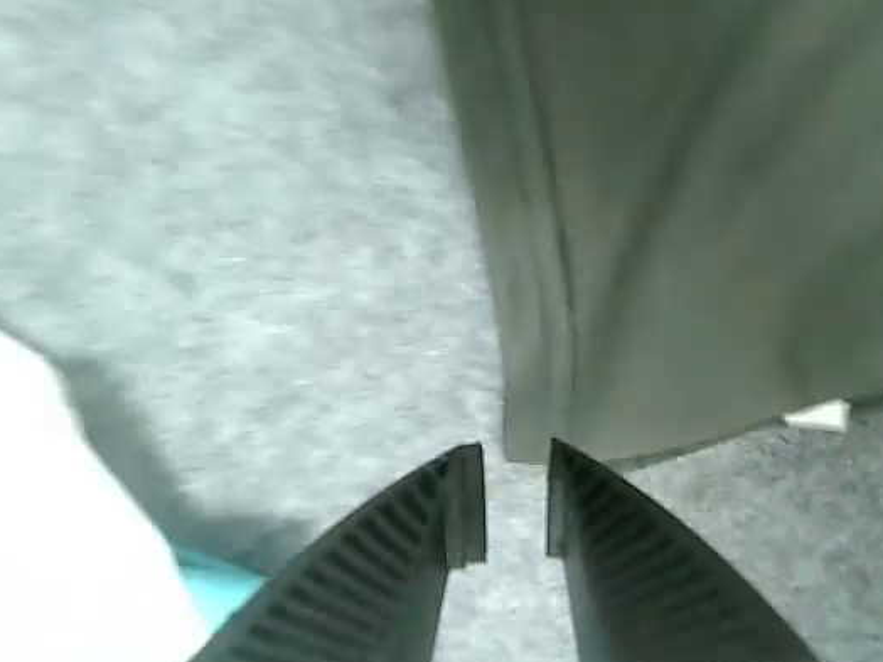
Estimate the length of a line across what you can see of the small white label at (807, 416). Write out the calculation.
Physical size ≈ 1.7 cm
Edges: (784, 416), (850, 416)
Size in pixels = 850 − 784 = 66 px
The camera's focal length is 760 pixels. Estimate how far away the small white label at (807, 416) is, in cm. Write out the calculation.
Distance = focal length × physical size ÷ size in pixels = 760 × 1.7 ÷ 66 = 19.6 cm
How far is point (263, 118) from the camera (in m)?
0.17
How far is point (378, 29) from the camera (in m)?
0.17
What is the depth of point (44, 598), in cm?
19.0
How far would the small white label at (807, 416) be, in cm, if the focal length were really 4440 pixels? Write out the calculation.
Distance = focal length × physical size ÷ size in pixels = 4440 × 1.7 ÷ 66 = 114.4 cm
